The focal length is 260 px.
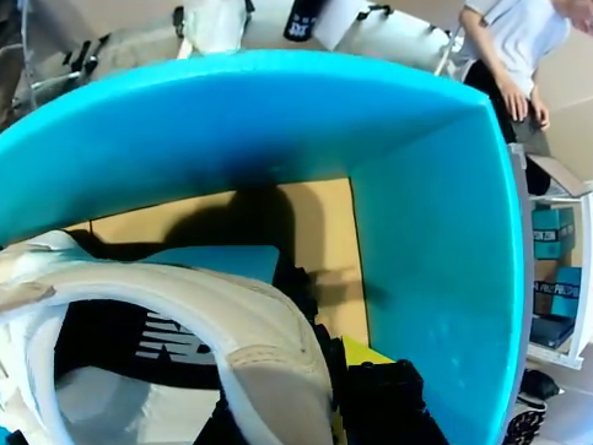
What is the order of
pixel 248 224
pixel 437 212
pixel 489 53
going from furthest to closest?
1. pixel 489 53
2. pixel 248 224
3. pixel 437 212

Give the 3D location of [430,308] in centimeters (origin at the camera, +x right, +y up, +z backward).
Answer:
(7.2, -4.6, -12.0)

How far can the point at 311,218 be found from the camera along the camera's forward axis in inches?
7.57

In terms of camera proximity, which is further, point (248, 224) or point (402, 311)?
point (248, 224)

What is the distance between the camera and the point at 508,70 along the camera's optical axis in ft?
1.839

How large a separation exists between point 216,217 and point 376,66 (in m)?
0.146

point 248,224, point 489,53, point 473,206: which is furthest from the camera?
point 489,53

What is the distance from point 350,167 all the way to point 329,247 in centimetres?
6.2

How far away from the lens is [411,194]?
12.7 cm

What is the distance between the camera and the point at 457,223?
97 millimetres

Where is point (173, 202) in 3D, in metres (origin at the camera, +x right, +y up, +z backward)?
(-0.089, 0.015, -0.172)

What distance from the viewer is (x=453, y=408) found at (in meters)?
0.096

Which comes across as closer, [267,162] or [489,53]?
[267,162]

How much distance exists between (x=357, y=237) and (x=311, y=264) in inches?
1.71

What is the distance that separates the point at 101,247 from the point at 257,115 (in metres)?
0.166

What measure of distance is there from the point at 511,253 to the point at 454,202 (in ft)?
0.115

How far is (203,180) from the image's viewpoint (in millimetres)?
140

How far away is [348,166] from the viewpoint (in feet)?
0.541

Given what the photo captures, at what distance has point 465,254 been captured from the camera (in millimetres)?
94

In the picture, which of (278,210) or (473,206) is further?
(278,210)

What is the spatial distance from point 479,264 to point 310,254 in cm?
12.3

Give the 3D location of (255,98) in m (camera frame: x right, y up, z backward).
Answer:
(-0.012, 0.036, -0.068)

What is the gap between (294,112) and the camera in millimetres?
81
